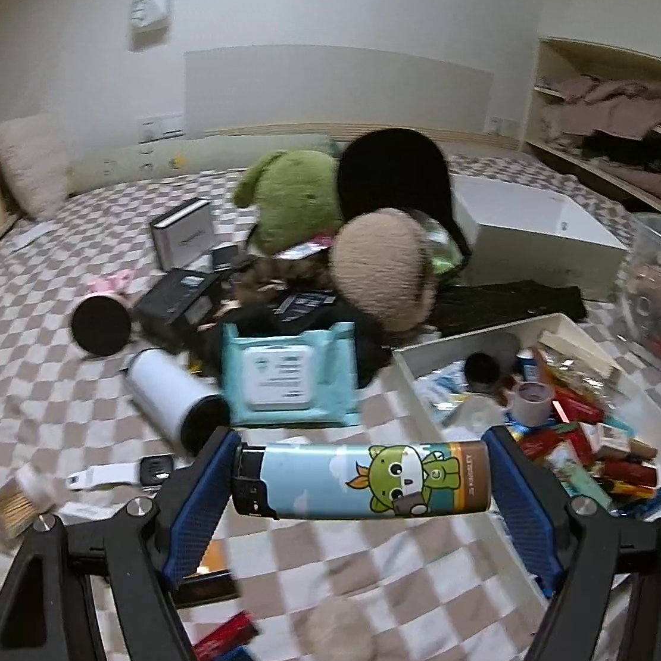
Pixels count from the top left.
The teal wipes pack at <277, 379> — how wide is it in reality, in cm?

9.0 cm.

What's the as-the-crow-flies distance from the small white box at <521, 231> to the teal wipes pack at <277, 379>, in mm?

412 mm.

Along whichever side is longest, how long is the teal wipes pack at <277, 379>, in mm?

138 mm.

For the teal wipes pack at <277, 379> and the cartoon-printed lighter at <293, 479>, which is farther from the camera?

The teal wipes pack.

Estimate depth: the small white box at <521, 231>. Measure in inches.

19.7 in.

